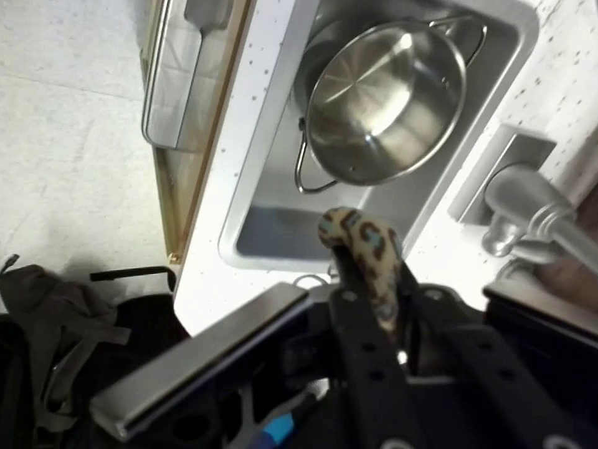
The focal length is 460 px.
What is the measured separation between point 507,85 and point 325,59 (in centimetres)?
14.5

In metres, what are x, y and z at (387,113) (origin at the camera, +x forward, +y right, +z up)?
(0.356, 0.069, 0.086)

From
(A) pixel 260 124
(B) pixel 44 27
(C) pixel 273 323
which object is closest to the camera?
(C) pixel 273 323

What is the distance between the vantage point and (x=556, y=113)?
0.39 m

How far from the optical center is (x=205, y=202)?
0.33 meters

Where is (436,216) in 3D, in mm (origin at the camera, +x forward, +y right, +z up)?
(424, 127, 8)

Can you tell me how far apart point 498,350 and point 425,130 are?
0.29 meters

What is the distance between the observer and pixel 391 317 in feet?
0.46

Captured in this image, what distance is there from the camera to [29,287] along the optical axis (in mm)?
931

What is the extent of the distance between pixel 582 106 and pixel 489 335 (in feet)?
1.23

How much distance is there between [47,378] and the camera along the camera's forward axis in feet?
2.88

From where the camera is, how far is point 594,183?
0.46 m

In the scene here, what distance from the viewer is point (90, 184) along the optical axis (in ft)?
2.92

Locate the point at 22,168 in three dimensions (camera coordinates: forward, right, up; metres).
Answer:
(0.837, -0.508, 0.103)

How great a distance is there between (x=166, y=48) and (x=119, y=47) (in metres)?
0.45

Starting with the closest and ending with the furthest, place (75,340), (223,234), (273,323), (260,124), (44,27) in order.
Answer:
1. (273,323)
2. (260,124)
3. (223,234)
4. (44,27)
5. (75,340)

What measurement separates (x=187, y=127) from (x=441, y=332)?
1.119 feet

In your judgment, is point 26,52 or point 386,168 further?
point 26,52

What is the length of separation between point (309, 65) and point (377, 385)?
0.26 metres

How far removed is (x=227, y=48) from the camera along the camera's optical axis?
30.3cm

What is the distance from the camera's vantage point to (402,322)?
0.463 ft

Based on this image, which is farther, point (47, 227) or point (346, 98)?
point (47, 227)

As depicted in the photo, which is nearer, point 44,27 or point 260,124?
point 260,124
